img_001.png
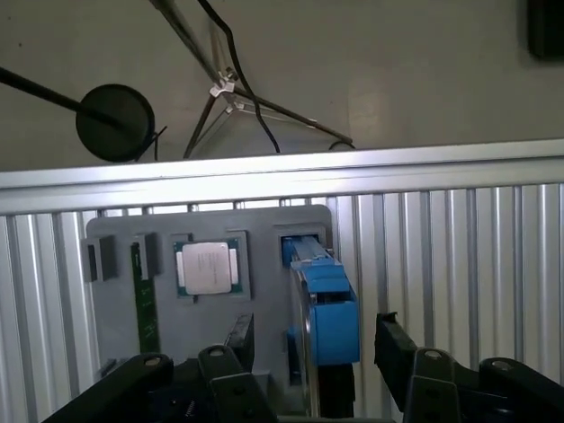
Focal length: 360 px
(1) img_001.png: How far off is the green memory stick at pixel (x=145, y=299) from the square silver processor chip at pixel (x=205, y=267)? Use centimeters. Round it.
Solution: Roughly 6 centimetres in a straight line.
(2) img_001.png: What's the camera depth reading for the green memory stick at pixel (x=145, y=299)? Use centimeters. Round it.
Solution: It's about 29 centimetres away.
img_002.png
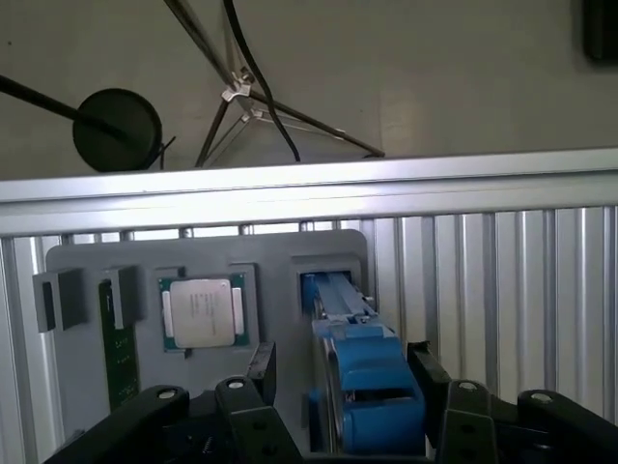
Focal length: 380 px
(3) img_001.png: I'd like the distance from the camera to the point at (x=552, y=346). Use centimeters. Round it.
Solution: 31 centimetres.
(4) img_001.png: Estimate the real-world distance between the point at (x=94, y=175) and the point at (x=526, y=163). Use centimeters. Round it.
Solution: Estimated: 37 centimetres.
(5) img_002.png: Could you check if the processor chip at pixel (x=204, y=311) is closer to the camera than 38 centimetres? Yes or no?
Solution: Yes.
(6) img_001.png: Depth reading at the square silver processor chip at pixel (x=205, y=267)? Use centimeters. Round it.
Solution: Around 29 centimetres.
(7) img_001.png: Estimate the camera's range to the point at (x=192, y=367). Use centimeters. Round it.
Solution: The depth is 11 centimetres.
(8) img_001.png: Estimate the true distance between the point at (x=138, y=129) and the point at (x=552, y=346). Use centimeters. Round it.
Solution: Around 107 centimetres.
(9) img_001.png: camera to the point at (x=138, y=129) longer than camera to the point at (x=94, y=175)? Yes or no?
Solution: Yes.
